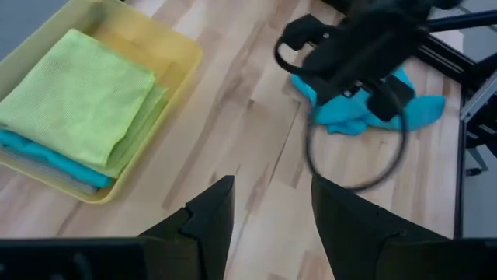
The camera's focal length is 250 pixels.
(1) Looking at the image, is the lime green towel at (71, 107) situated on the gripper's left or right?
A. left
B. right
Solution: A
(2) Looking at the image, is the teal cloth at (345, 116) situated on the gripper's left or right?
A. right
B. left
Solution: A
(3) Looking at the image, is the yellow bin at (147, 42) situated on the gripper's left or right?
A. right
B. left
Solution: B
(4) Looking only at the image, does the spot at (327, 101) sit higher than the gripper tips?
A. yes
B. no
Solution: A
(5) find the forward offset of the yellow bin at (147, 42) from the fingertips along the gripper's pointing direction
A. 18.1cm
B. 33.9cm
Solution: B
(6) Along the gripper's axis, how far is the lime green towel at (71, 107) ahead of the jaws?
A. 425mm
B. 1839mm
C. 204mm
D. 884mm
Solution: C
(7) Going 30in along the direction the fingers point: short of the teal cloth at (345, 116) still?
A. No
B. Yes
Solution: A
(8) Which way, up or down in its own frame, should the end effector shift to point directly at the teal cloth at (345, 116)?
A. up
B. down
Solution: B
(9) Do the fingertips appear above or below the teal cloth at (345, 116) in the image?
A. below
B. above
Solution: A
